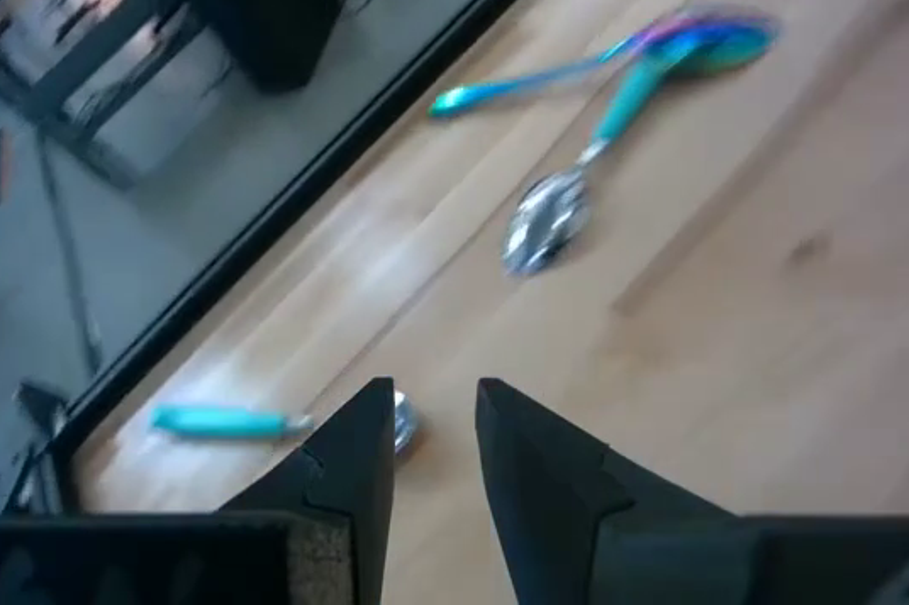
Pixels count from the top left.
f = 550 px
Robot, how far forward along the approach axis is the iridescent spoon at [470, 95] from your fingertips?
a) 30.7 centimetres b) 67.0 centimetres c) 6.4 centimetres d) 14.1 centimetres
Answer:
a
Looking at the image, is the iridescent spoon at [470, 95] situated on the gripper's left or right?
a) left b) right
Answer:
b
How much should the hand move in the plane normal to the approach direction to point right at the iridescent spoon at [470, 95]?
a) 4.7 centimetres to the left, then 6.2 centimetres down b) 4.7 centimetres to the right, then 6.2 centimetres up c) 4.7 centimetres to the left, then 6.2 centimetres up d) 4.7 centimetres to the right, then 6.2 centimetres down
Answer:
b
